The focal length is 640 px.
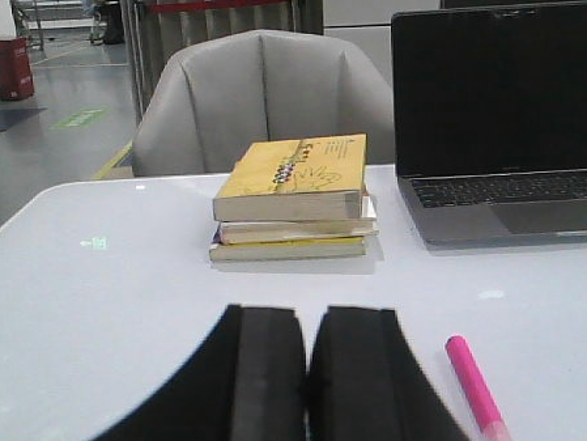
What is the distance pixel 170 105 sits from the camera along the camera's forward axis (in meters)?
1.10

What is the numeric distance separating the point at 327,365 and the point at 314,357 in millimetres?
11

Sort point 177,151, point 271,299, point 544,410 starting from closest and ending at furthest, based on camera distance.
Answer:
1. point 544,410
2. point 271,299
3. point 177,151

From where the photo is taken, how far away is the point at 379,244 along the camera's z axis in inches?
25.68

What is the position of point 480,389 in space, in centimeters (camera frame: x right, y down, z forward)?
(11.7, 10.6, 40.3)

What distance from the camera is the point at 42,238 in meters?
0.73

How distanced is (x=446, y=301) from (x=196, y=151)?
27.43 inches

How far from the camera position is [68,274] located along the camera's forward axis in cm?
63.4

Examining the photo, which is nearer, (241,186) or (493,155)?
(241,186)

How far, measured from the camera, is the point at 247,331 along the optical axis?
0.11m

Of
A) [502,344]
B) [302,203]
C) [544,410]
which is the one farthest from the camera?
[302,203]

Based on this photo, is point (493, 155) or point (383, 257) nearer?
point (383, 257)

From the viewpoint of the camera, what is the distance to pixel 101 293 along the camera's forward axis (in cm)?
59.0

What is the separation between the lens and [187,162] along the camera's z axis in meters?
1.12

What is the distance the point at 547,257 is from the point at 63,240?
50.7 cm

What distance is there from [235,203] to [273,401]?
0.54m

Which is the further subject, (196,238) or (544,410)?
(196,238)

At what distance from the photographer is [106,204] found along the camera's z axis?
2.690 ft

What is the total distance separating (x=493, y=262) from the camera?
59.6cm

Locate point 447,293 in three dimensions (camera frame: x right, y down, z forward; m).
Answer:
(0.131, 0.062, 0.543)

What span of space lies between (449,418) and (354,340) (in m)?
0.02

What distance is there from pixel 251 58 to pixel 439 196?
0.56m

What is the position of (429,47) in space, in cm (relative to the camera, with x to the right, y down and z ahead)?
(16.7, -21.2, 78.3)
